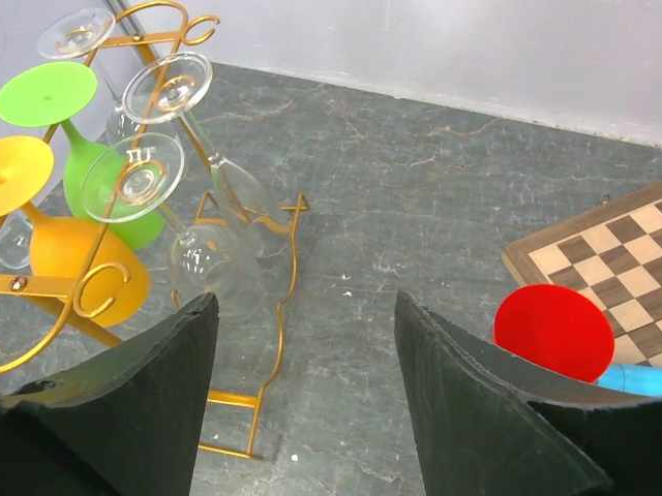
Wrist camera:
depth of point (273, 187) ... 693 mm.
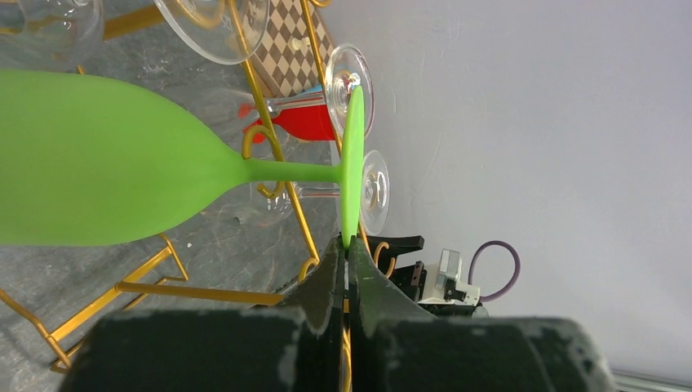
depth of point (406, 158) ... 894 mm.
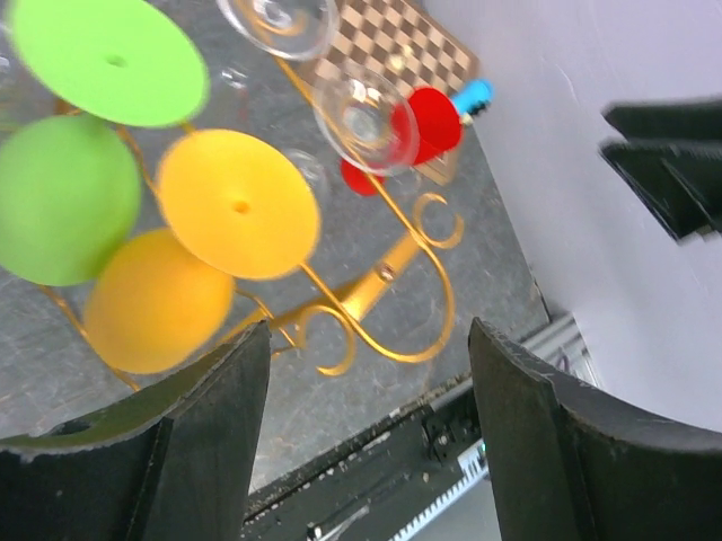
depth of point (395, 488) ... 609 mm.
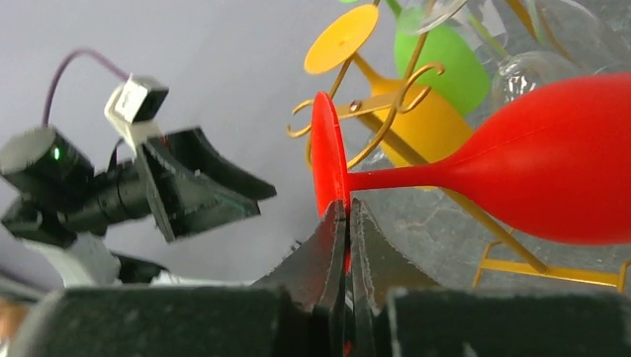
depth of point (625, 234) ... 169 mm.
